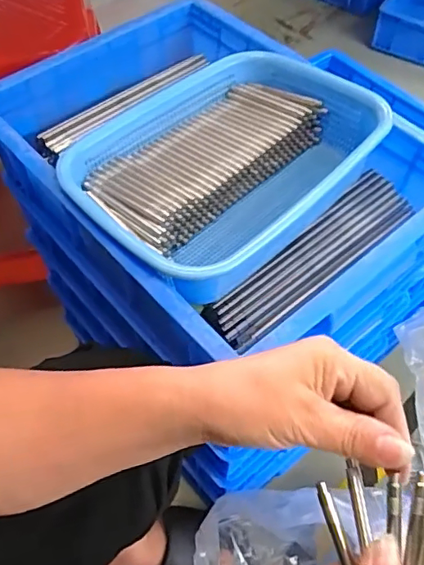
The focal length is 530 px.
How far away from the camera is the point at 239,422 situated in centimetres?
28.7

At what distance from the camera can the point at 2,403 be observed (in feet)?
1.06

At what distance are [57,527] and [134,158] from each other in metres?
0.33

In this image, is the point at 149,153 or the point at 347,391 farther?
the point at 149,153

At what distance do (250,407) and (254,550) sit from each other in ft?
1.63

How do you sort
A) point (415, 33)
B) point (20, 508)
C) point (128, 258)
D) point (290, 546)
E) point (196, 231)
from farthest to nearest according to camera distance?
1. point (415, 33)
2. point (290, 546)
3. point (196, 231)
4. point (128, 258)
5. point (20, 508)

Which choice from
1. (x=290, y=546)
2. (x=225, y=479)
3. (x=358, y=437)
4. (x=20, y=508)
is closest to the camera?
(x=358, y=437)

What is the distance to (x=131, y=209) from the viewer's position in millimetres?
463

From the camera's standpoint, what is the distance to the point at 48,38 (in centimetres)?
65.7

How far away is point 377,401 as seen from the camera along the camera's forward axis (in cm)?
29.0

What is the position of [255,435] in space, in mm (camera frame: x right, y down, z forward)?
(23, 82, 286)

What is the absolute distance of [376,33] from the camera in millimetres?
1423

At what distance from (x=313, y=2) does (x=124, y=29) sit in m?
1.26

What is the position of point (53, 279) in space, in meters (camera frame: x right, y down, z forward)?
(-0.234, -0.004, 0.779)

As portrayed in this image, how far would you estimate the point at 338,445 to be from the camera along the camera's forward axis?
0.913ft

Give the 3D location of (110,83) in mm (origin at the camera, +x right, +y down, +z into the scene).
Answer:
(-120, -235, 623)

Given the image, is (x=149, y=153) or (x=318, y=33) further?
(x=318, y=33)

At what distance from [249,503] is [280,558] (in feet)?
0.59

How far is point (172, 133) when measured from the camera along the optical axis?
1.772 feet

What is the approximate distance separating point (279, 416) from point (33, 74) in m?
0.45

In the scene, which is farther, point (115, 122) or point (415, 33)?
point (415, 33)

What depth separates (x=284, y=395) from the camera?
0.28m

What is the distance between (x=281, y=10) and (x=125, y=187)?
53.65 inches
